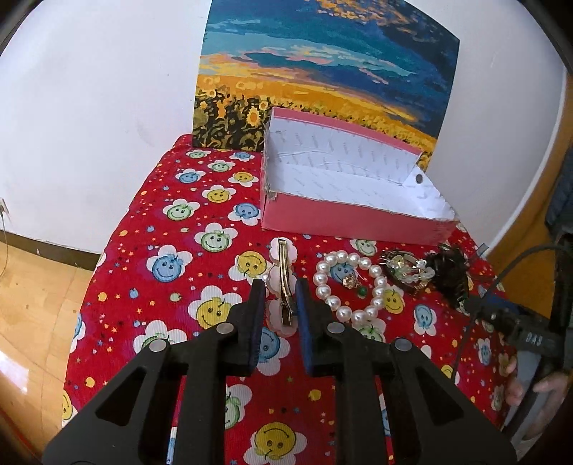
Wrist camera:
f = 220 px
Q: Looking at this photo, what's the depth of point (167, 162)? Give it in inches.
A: 11.6 inches
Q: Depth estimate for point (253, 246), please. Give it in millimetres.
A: 210 millimetres
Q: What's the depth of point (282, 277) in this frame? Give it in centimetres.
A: 13.5 centimetres
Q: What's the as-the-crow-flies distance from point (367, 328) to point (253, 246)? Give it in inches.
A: 5.1 inches
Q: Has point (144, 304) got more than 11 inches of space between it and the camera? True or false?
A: false
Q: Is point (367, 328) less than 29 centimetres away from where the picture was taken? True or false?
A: true
